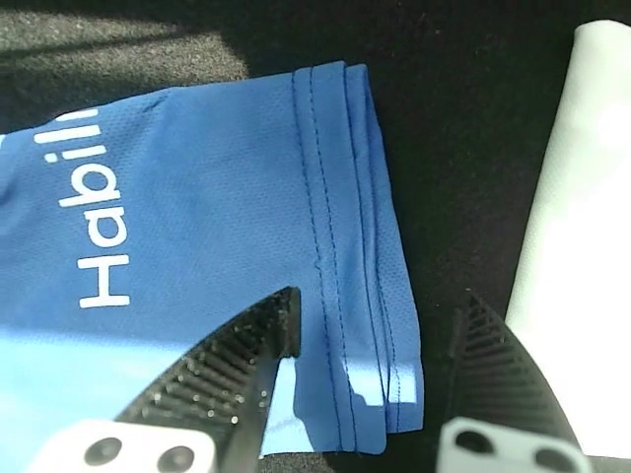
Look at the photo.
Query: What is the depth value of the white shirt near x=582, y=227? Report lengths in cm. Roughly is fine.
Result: about 16 cm
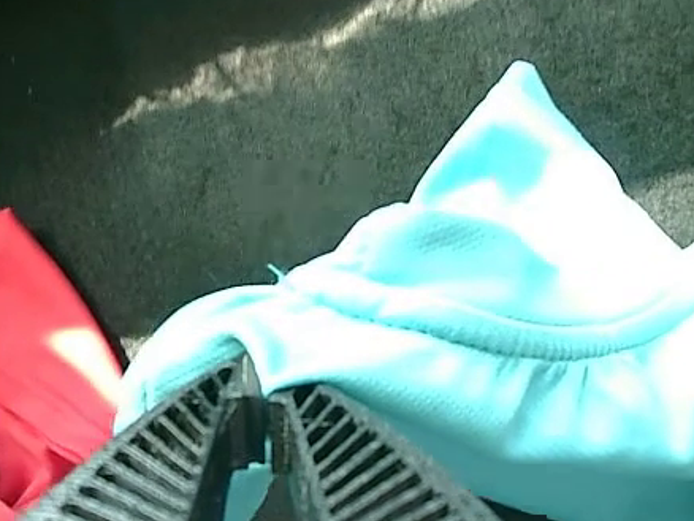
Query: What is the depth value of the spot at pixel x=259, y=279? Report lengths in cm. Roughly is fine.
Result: about 33 cm
